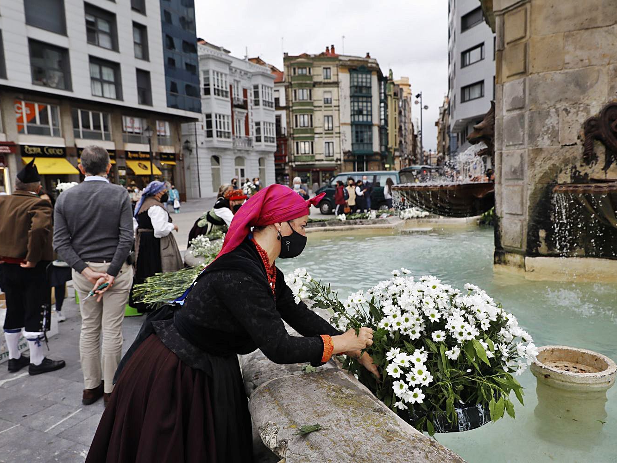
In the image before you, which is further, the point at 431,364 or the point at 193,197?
the point at 193,197

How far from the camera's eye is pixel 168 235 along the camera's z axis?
620 centimetres

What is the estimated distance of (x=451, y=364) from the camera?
2191 millimetres

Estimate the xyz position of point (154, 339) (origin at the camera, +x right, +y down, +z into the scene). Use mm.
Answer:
(-716, 499, 2149)

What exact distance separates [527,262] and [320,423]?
5.22 metres

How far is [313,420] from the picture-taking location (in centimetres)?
185

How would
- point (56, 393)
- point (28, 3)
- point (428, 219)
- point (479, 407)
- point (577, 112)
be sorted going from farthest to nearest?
point (28, 3), point (428, 219), point (577, 112), point (56, 393), point (479, 407)

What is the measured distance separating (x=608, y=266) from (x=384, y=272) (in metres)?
2.94

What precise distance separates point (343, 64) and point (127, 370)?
63.3 metres

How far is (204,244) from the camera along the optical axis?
7191 millimetres

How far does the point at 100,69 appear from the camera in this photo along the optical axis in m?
30.4

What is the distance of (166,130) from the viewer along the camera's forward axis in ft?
122

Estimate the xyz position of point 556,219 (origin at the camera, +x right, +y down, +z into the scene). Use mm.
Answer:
(3208, -150, 5932)

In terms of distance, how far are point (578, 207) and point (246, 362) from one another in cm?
491

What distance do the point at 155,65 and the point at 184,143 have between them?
24.3 feet

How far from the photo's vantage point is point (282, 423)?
186 centimetres

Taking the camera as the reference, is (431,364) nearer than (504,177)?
Yes

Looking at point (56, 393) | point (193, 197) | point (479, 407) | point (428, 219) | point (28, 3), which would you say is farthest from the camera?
point (193, 197)

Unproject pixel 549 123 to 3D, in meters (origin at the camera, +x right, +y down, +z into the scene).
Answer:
(3.05, -1.36, 5.79)

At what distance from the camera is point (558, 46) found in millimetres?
5633

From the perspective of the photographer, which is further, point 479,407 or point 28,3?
point 28,3

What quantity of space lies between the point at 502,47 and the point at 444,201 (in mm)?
2524

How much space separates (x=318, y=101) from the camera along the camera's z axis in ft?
200
